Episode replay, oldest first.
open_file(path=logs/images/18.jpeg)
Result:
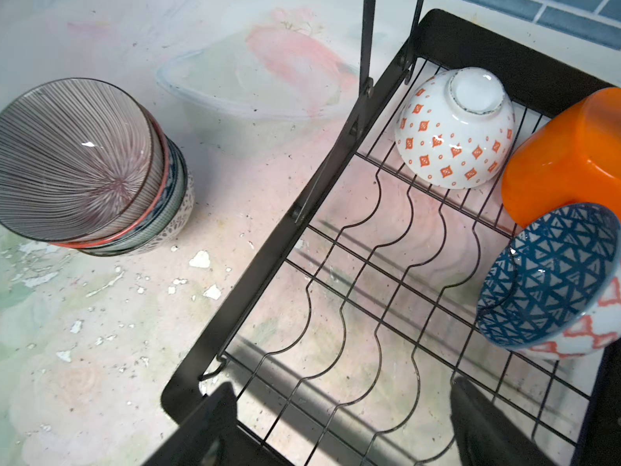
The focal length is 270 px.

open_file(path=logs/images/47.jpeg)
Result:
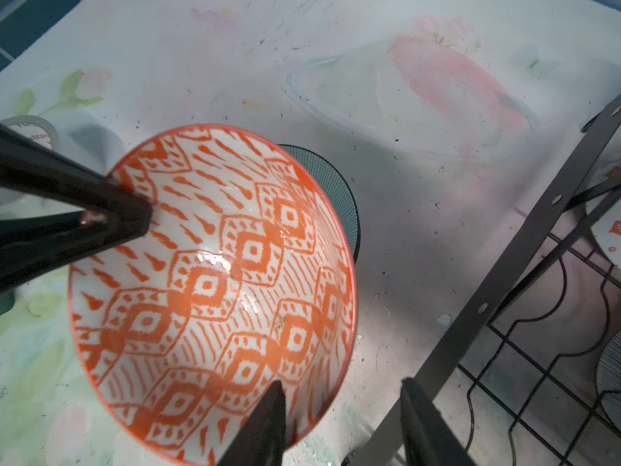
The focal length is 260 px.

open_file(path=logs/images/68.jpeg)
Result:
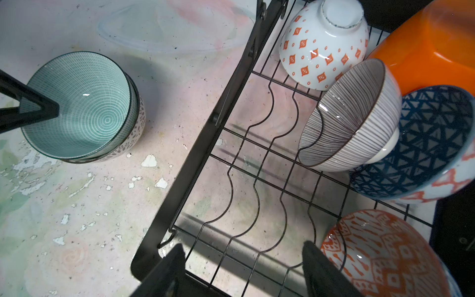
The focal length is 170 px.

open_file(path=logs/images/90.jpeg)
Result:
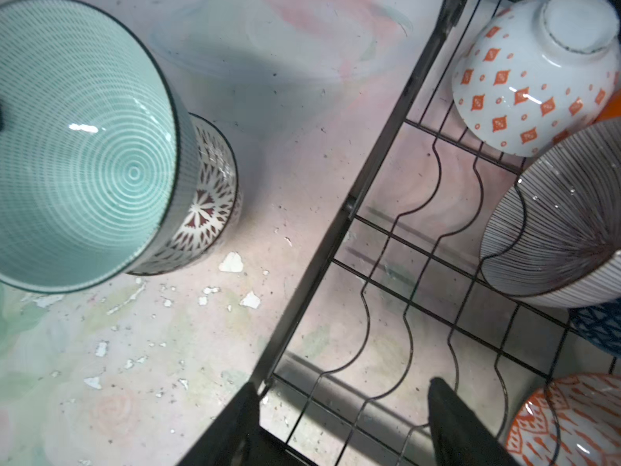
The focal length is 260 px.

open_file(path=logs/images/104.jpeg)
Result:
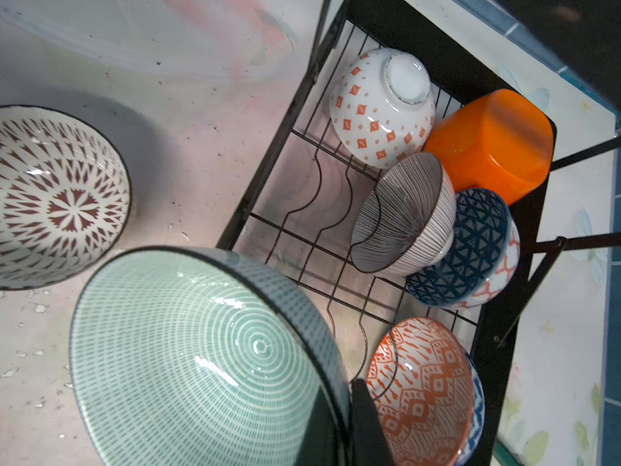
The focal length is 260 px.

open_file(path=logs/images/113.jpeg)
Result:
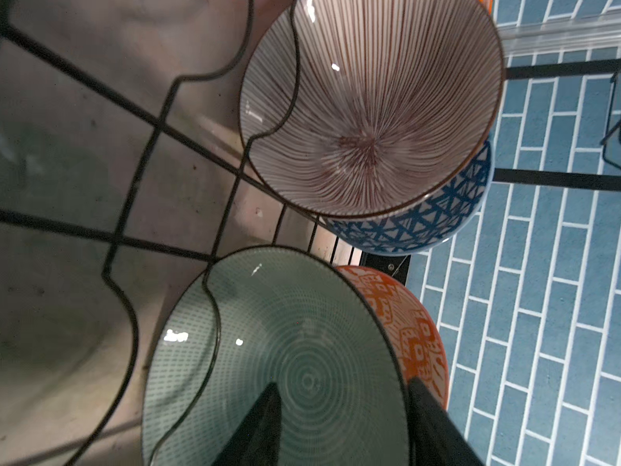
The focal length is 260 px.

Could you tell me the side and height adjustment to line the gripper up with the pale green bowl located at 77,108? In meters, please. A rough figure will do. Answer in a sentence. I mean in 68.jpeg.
Pointing the fingers straight at the pale green bowl located at 77,108 calls for a shift of 0.20 metres to the left and 0.04 metres up.

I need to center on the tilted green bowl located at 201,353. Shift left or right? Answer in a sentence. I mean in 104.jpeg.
The side of the gripper that the tilted green bowl located at 201,353 is on is the left.

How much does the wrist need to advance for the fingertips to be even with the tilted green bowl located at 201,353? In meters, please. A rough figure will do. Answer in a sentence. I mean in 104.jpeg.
Ignoring sideways offset, the tilted green bowl located at 201,353 is ahead of the fingertips along the gripper's axis by 0.03 metres.

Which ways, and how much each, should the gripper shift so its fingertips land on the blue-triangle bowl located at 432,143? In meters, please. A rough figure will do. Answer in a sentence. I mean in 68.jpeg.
I can touch the blue-triangle bowl located at 432,143 with my fingertips by moving 0.21 metres to the right, 0.02 metres up and 0.10 metres forward.

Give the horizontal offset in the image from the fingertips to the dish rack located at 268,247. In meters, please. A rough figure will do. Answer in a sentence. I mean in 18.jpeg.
The arm's lateral step to align the jaws with the dish rack located at 268,247 is 0.05 metres to the left.

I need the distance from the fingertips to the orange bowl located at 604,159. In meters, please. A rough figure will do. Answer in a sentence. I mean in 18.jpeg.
From the fingertips, the distance to the orange bowl located at 604,159 comes to 0.23 metres.

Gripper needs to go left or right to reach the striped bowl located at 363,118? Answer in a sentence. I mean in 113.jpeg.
Relative to the end effector, the striped bowl located at 363,118 falls on the right.

